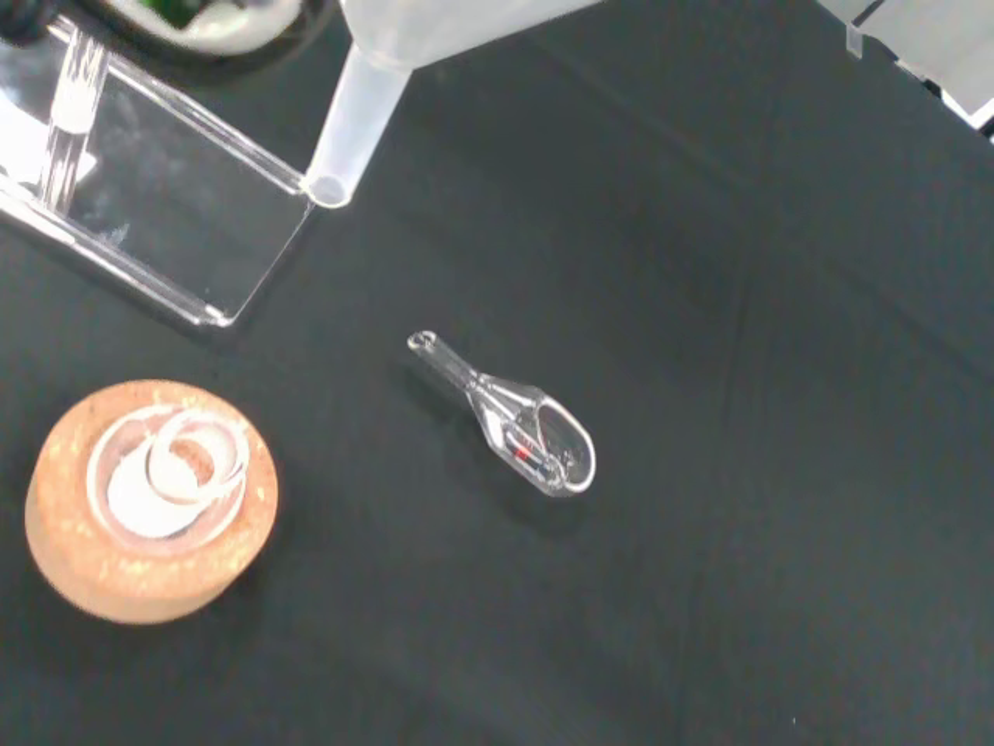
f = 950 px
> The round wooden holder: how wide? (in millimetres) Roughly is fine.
76
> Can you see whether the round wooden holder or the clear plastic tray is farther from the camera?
clear plastic tray
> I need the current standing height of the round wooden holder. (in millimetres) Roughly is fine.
35
